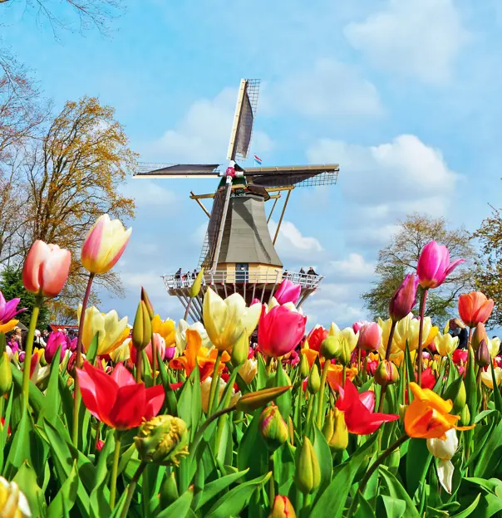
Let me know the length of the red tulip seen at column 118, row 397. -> 0.099 m
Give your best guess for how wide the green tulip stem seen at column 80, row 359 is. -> 0.008 m
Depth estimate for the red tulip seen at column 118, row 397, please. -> 1.043 m
